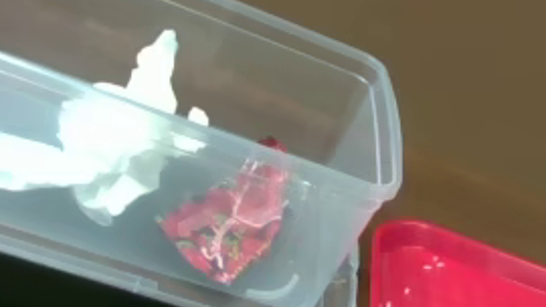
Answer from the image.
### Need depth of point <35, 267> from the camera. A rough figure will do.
11 in.

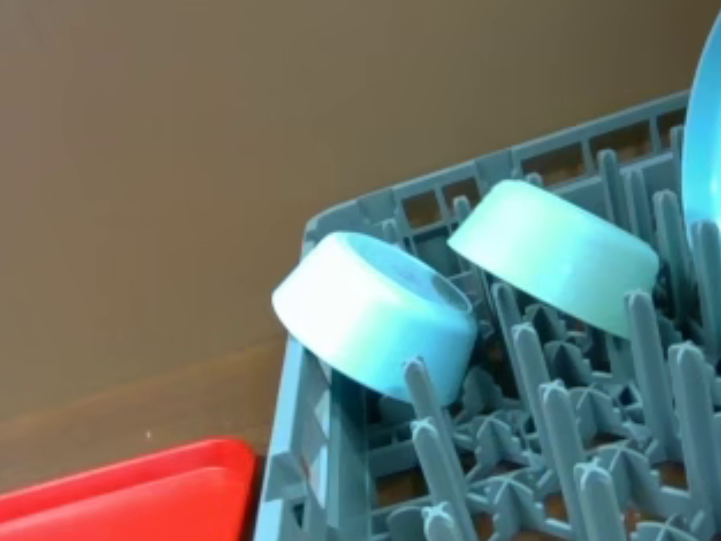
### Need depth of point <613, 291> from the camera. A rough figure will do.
15 in.

